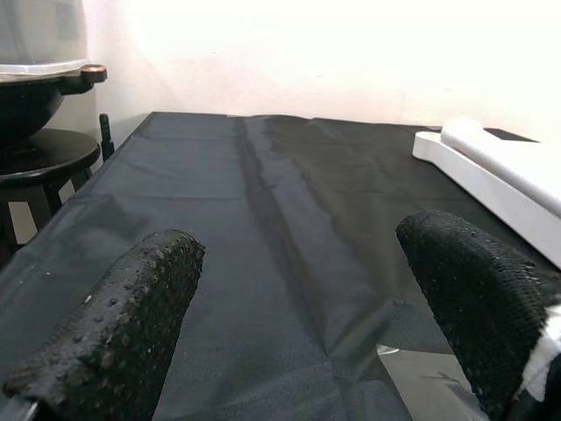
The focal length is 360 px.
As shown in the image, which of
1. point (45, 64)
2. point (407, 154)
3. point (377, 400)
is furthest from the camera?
point (407, 154)

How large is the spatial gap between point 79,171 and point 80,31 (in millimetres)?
293

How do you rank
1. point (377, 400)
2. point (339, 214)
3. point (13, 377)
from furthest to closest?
point (339, 214), point (377, 400), point (13, 377)

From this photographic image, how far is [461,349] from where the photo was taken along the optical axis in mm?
77

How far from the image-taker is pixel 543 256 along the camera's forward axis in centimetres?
32.7

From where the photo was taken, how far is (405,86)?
2.707 feet

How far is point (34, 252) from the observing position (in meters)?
0.24

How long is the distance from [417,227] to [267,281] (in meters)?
0.17

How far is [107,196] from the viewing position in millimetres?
335

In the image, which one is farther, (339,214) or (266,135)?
(266,135)

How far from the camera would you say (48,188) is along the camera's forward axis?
1.641 ft

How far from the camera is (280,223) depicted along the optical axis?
32.4 centimetres

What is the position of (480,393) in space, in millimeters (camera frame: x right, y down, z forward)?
(40, 37, 70)

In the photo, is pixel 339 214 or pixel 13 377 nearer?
pixel 13 377

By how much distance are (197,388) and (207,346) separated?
26mm

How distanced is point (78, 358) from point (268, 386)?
0.14 meters

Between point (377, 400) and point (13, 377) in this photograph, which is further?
point (377, 400)

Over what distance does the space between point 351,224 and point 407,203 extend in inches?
3.99

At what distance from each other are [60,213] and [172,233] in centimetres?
26.4

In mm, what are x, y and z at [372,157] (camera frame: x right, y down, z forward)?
(142, -86, 552)

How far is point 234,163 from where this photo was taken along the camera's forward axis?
1.519 feet

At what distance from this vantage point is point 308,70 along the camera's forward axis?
0.77 meters

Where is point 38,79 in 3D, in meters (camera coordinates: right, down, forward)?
(-0.328, -0.179, 0.468)
